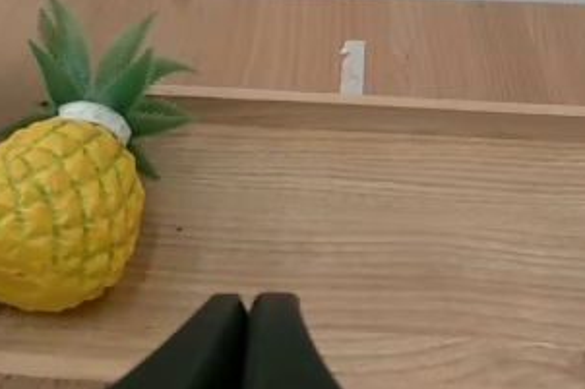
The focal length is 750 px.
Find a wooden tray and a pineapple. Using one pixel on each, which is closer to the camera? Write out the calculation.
Wooden tray: pixel (492, 266), depth ≈ 28.3 cm
Pineapple: pixel (45, 217), depth ≈ 22.8 cm
Compare the depths: 22.8 < 28.3
Closer: pineapple
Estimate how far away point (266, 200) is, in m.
0.31
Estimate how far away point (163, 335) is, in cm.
25.5
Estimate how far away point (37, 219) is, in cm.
22.7
